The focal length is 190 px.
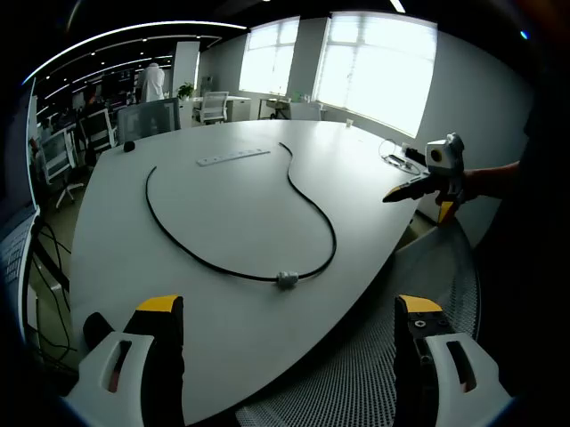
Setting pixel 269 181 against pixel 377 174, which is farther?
pixel 377 174

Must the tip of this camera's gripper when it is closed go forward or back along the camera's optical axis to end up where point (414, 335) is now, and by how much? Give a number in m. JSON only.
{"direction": "back", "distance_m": 0.057}

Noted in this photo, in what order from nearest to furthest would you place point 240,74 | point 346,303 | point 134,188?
point 346,303 → point 134,188 → point 240,74

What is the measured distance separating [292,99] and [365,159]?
277.8cm

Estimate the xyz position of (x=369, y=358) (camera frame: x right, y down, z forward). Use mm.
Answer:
(103, 181, 172)

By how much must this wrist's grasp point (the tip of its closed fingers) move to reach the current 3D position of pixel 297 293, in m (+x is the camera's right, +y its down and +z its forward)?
(0.010, 0.063, 0.164)

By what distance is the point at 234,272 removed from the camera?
28.2 cm

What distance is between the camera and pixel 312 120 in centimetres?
170.6

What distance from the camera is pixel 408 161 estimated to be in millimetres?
1172

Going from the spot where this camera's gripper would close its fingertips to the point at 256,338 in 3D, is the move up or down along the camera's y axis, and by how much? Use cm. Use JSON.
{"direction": "down", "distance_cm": 10.6}

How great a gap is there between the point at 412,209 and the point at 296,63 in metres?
3.46

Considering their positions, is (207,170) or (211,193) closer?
(211,193)

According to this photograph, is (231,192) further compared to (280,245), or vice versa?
(231,192)

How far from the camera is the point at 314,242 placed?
37.6 cm

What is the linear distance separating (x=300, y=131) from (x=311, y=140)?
204mm

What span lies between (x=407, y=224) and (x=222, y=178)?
566 millimetres

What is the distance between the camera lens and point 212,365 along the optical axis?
0.17 meters

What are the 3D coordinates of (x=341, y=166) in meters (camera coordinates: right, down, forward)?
(0.221, -0.203, 0.746)

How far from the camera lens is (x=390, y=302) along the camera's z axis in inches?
10.17

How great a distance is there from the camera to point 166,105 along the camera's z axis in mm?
863

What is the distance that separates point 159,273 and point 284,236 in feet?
0.81

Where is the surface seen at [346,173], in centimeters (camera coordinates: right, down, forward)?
(22.5, -16.1, 69.0)

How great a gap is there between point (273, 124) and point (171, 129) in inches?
27.51

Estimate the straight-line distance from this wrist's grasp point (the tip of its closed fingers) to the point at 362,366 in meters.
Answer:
0.16

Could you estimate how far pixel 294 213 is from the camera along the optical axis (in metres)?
0.44

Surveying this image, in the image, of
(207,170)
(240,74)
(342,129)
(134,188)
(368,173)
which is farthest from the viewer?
(240,74)

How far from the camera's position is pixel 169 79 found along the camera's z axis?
13.627 ft
